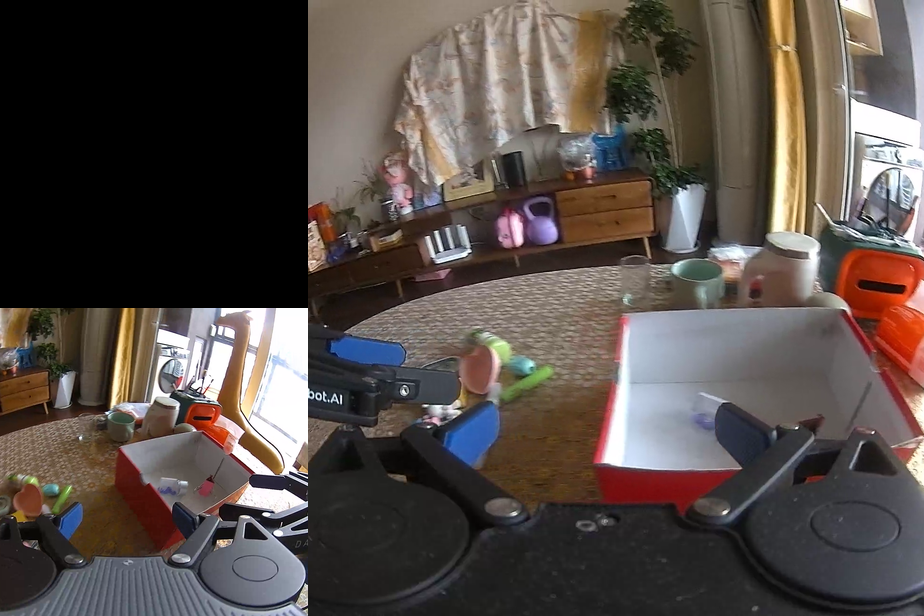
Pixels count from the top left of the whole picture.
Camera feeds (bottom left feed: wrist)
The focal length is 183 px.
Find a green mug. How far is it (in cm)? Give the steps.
Location: (121, 427)
Edge pixels: (107, 426), (134, 427)
Size in pixels = √((134 − 107)² + (427 − 426)²) = 27 px
Real size ≈ 8.5 cm
Distance from the camera = focal length × real size / size in pixels = 183 × 8.5 / 27 = 57.6 cm
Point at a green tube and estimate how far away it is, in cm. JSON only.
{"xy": [62, 499], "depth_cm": 37.3}
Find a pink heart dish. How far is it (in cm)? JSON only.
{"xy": [28, 500], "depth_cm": 33.5}
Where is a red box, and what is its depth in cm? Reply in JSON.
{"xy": [142, 499], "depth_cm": 34.2}
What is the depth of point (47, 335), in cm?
133.5
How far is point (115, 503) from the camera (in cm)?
40.3
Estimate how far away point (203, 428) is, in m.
0.68
